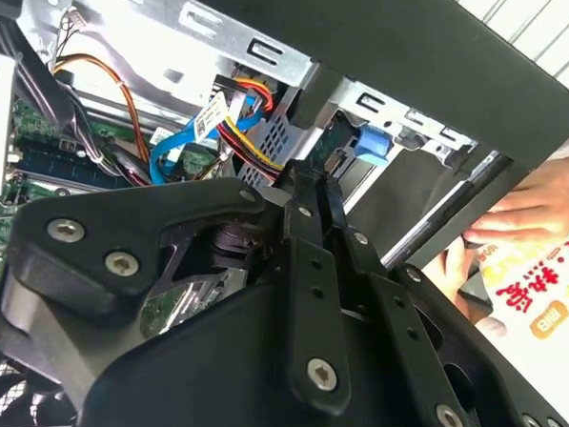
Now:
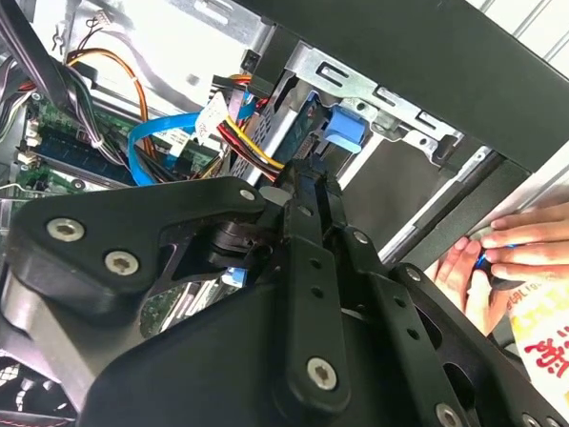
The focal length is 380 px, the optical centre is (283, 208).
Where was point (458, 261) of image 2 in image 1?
hidden
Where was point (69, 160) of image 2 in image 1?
[56, 173]
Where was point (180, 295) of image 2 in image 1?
[184, 293]
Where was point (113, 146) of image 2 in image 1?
[112, 159]
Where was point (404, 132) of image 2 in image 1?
[422, 142]
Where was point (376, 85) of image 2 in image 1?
[409, 108]
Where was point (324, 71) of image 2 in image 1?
[363, 101]
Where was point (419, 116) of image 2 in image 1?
[443, 132]
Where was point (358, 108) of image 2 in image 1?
[385, 125]
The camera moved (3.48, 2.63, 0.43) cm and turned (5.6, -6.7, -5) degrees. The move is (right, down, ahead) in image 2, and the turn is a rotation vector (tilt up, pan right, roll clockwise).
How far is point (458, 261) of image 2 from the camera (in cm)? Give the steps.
In image 1: hidden, so can't triangulate
Depth ≈ 42.7 cm
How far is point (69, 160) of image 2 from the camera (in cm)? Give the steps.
In image 1: (56, 173)
Lens distortion: small
Without the rotation = (56, 173) rotated by (-5.6, 6.7, 5) degrees = (116, 195)
Shift in x = 116 - 69 = 47 px
Pixels from centre = 116 - 283 = -167 px
Depth = (focal length × move right - pixels from centre × move ahead) / shift = (380 × 3.48 - (-167) × 0.43) / 47 = (1322.4 - (-71.81)) / 47 = 1394.21 / 47 = 29.7 cm
